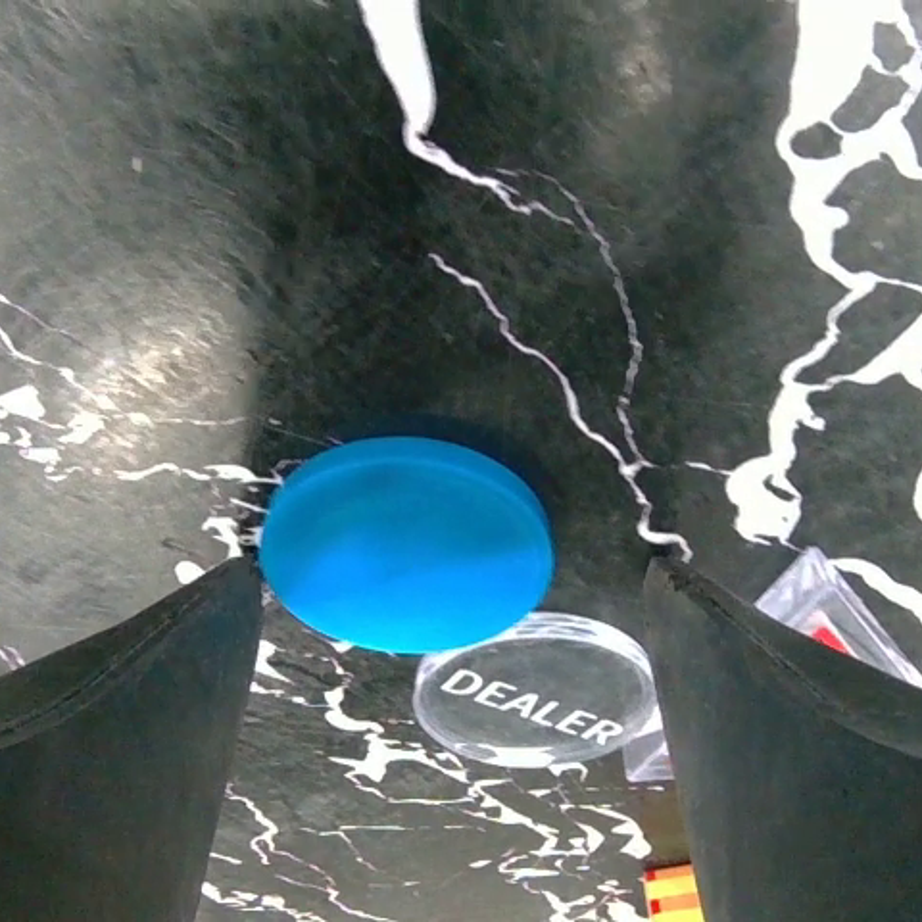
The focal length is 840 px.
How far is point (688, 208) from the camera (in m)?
0.10
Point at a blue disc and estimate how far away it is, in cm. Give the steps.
Position in the image: (406, 533)
Opposite edges: (260, 544), (550, 544)
Span in the image = 550 − 260 = 290 px
Physical span ≈ 4.8 cm
Depth = focal length × physical span / span in the image = 840 × 4.8 / 290 = 13.9 cm
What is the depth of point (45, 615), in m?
0.16
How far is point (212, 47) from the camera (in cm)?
9.2
